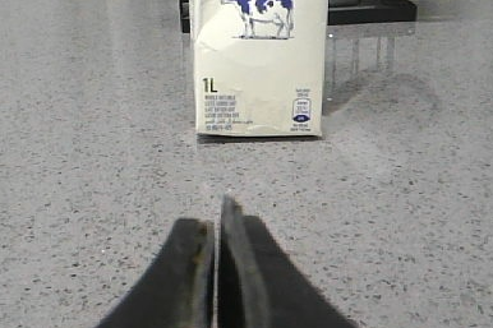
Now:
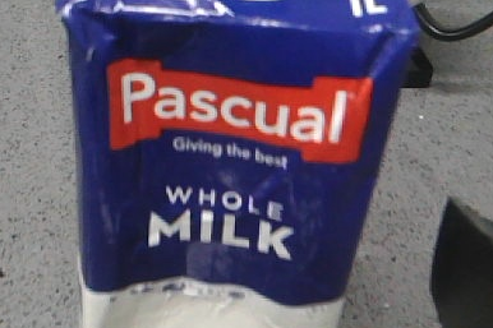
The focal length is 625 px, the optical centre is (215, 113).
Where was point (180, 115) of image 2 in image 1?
out of view
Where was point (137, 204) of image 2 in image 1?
out of view
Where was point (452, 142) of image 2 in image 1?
[431, 38]
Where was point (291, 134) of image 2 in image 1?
out of view
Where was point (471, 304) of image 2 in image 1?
on the gripper
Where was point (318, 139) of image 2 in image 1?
out of view
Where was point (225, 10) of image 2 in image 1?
out of view
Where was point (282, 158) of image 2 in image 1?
out of view
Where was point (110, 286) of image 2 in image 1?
out of view
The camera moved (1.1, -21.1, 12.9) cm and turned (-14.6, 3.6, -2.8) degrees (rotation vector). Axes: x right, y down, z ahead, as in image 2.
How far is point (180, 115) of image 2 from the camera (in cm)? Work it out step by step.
In image 1: out of view, so can't triangulate
Depth ≈ 13.3 cm
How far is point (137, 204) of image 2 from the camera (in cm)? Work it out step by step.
In image 1: out of view, so can't triangulate
Depth ≈ 14.5 cm
